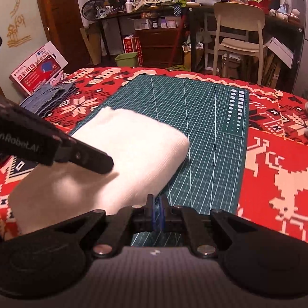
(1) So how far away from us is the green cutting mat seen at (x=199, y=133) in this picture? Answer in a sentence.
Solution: The depth is 26.9 cm.
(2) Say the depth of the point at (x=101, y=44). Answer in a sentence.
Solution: That's 221.8 cm.
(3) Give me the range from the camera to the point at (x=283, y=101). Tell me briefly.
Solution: 32.4 cm from the camera.
